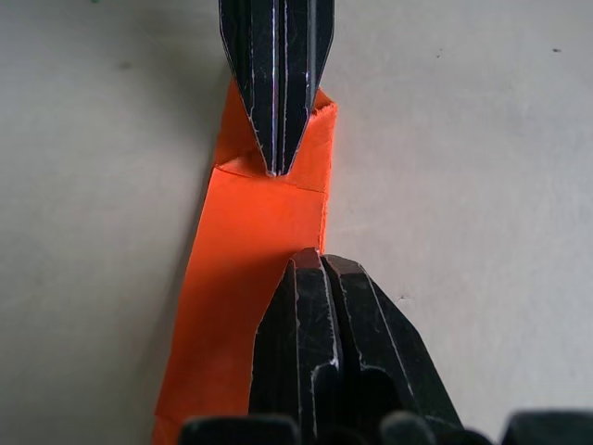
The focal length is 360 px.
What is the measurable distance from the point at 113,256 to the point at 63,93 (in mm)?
60

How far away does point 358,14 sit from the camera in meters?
0.145

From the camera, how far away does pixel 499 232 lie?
0.112 m

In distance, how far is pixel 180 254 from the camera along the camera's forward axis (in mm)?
100

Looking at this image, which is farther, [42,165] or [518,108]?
[518,108]

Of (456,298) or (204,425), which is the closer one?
(204,425)

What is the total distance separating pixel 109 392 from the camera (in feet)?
0.278

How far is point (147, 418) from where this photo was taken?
83 mm

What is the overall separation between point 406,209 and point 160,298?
0.247 feet

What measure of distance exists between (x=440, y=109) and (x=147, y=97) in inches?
4.01

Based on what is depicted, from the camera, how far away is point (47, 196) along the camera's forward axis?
0.103 m

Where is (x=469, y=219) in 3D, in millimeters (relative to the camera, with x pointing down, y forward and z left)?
(0, 113, -54)

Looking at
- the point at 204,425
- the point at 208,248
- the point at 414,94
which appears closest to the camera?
the point at 204,425

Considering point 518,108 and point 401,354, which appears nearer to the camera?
point 401,354

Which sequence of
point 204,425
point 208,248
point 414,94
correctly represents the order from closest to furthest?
point 204,425
point 208,248
point 414,94

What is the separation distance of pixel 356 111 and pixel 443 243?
2.08 inches

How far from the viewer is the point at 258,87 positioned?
9.7 cm

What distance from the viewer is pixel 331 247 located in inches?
4.11

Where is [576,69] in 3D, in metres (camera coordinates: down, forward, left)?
(-0.062, 0.147, -0.115)

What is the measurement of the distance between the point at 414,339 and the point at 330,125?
0.078 m

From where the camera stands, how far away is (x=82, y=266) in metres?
0.096

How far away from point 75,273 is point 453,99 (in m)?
0.136

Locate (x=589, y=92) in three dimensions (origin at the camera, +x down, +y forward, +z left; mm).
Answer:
(-51, 142, -117)
